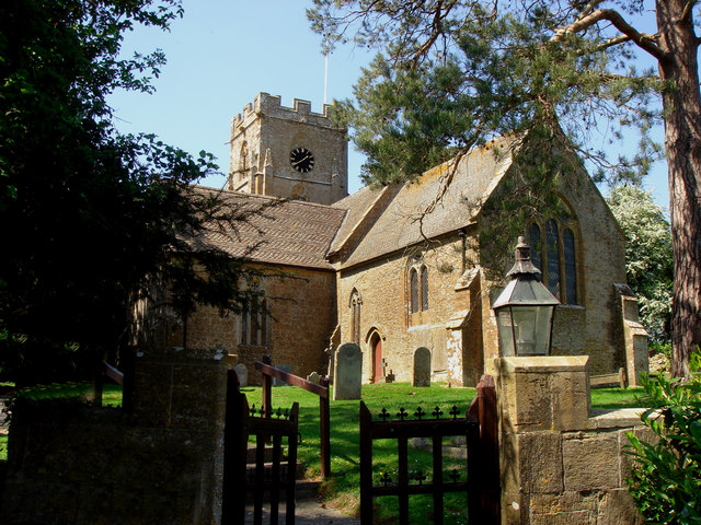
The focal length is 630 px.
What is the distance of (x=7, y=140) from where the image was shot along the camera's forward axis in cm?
421

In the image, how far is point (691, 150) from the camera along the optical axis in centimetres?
1065

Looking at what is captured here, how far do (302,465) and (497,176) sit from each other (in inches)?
531

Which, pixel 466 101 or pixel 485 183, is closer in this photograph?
pixel 466 101

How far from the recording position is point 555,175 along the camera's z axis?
11.1 m

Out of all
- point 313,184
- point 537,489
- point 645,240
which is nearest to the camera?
point 537,489

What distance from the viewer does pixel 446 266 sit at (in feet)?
45.8

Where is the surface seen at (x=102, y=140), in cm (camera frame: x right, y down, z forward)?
(-224, -111, 571)

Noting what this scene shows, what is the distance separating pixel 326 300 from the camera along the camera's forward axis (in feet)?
85.5

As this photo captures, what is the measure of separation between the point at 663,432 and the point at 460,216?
1549 centimetres

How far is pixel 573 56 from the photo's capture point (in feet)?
32.7

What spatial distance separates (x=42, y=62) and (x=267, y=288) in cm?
2052

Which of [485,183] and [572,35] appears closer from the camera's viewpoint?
[572,35]

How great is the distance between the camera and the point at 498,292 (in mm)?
18531

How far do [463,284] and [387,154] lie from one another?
8647 millimetres

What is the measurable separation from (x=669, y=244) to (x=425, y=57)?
979 inches

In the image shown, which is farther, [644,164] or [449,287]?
[449,287]

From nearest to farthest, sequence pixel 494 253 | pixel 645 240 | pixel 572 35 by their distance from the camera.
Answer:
pixel 572 35 < pixel 494 253 < pixel 645 240

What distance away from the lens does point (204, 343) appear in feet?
74.5

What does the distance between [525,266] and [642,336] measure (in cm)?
1724

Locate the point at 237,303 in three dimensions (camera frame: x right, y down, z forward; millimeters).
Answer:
(-1131, 410, 6301)

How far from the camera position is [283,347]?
2486cm

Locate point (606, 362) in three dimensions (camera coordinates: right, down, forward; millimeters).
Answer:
(8403, 3293, 20750)
